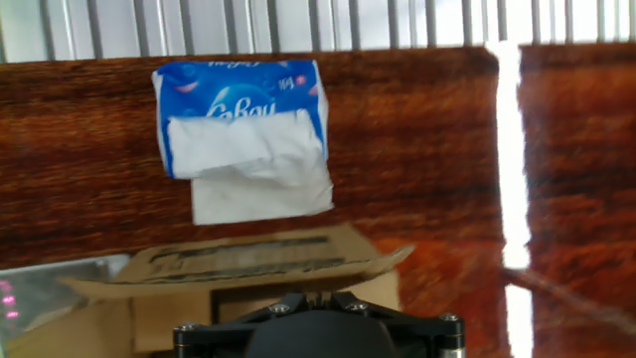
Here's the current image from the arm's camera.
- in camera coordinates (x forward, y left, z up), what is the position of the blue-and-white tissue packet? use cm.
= (38.6, 6.9, 6.5)
